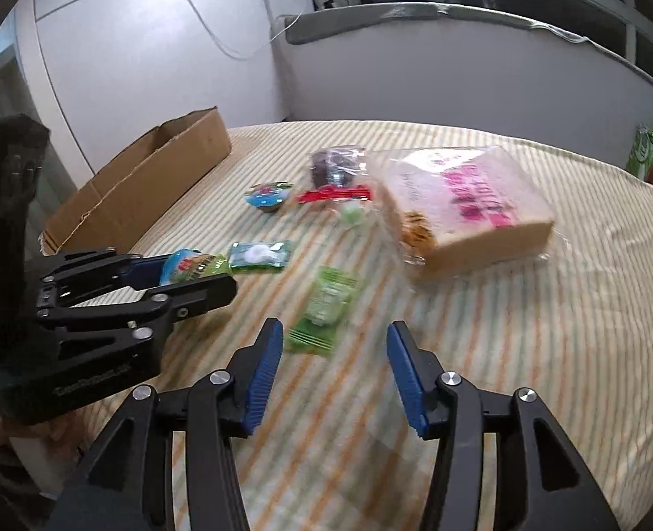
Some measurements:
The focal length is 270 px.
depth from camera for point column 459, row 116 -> Around 0.568 metres
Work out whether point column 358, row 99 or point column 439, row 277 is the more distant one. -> Point column 358, row 99
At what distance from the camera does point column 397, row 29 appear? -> Around 0.445 metres
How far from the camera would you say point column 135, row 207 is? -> Around 0.206 metres
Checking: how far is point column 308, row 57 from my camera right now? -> Around 0.584 metres
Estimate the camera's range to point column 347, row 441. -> Around 0.096 metres
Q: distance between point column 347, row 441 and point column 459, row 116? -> Around 0.743 metres
